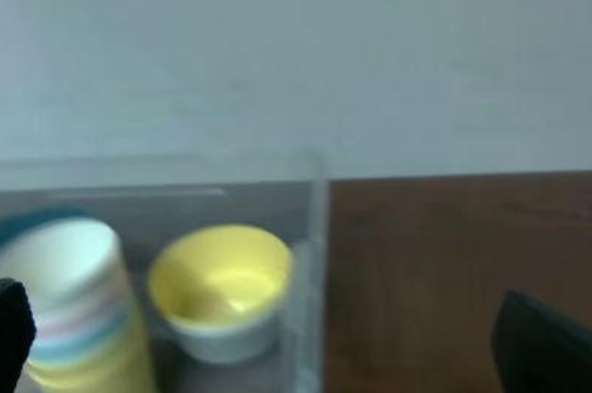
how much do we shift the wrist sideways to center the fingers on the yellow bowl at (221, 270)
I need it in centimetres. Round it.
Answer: Looks like 3 cm to the left.
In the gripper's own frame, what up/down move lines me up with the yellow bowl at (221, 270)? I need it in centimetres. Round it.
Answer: Move 21 cm down.
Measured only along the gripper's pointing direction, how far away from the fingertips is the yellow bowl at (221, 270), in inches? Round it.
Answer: 11 in along the approach axis.
